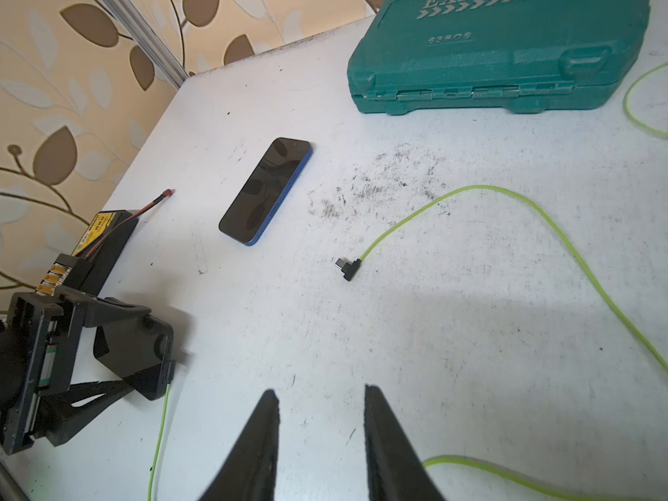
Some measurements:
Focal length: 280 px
which of the surface at 444,84 and the surface at 383,377 does the camera see from farther away the surface at 444,84
How far into the scene is the surface at 13,328, counting from the camera in m? about 0.213 m
Looking from the camera, how much further away is the small black plug near 169,368 than the surface at 612,227 in m? about 0.071 m
Judge whether the surface at 168,55 lies more than 0.86 m away from the camera. nope
If I'm looking through this camera, how far away is the surface at 621,274 in m? about 0.197 m
Give the depth of the surface at 484,338 relative to the camera. Measure in m. about 0.207 m
Please determine how far apart the small black plug near 169,368 and the surface at 621,274 are. Measure in m. about 0.381 m
